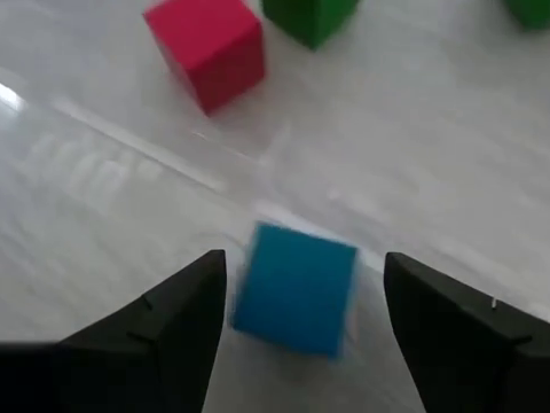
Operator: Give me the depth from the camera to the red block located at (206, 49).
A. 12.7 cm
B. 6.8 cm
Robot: A
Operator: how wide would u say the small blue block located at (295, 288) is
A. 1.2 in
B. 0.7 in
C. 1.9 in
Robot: A
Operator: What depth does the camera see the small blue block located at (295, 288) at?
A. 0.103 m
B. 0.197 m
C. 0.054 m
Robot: A
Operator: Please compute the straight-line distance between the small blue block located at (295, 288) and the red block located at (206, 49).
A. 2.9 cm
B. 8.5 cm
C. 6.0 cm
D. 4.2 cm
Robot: B
